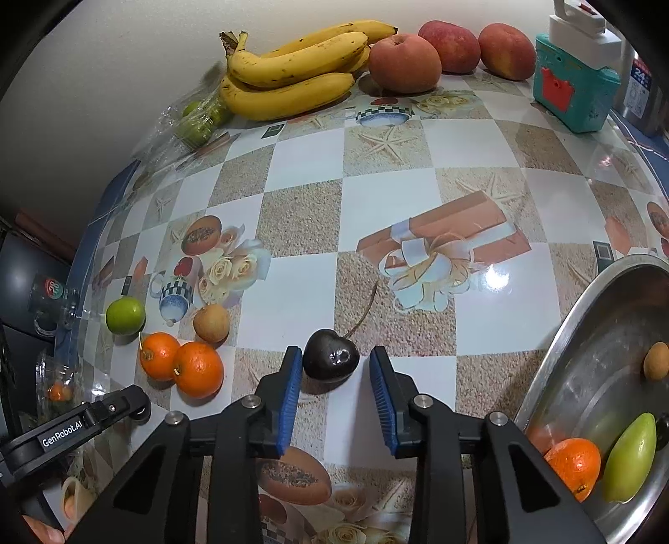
From this vantage point, how far off is the surface at (323, 318)?

15 cm

how far away is the surface at (326, 71) from the camera in this shot

19 cm

Guess how far the surface at (328, 475) is from the lens.

11 cm

depth of the surface at (176, 405) relative to the surface at (462, 319), how much more

4 cm

